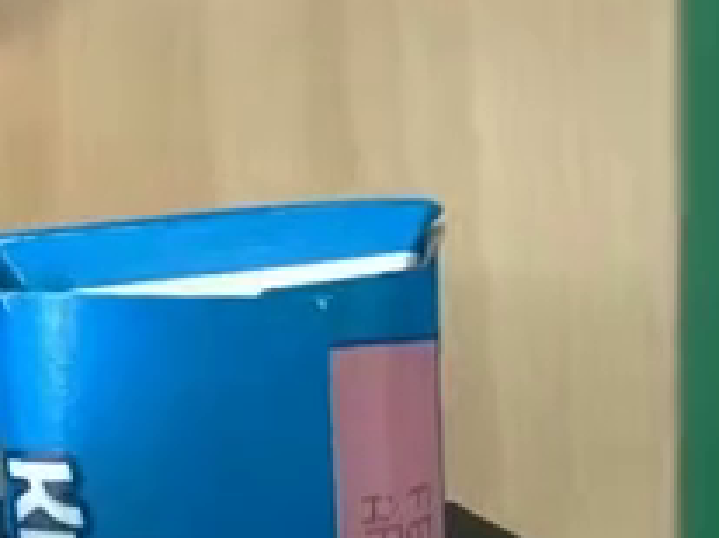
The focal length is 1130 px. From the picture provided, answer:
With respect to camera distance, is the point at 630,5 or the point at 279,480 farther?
the point at 630,5

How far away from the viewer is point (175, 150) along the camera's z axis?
0.218 metres

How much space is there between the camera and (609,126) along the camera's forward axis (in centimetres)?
22.3

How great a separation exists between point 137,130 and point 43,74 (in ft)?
0.072

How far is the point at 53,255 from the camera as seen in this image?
9.1 cm

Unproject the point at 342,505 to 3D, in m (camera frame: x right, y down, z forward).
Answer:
(-0.001, 0.018, 0.087)

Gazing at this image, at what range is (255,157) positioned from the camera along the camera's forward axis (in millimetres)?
219

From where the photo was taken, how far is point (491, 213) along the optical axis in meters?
0.221

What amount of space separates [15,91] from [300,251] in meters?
0.144

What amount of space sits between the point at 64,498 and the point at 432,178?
0.145 meters

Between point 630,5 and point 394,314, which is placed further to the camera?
point 630,5

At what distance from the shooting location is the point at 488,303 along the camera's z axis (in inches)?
8.68

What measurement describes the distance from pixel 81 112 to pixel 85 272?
0.442 ft

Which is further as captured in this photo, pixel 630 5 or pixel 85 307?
pixel 630 5

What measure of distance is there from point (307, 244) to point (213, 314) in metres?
0.011

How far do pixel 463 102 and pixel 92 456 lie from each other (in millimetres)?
150

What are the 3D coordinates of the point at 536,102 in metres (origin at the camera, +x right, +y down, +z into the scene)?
(0.031, -0.031, 0.223)

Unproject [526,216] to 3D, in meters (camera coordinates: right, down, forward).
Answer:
(0.030, -0.009, 0.222)

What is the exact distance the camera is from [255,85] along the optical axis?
22.0 centimetres

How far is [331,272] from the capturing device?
8.9cm

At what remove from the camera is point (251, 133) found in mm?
219
